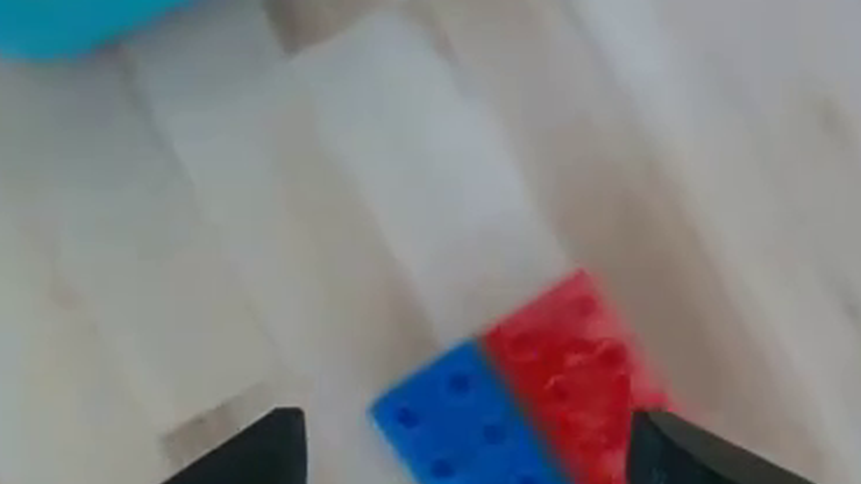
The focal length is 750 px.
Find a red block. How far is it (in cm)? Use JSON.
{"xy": [575, 382], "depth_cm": 19.5}
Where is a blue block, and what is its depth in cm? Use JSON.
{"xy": [482, 475], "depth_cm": 19.5}
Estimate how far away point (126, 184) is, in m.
0.22
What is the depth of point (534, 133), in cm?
21.5
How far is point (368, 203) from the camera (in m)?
0.22
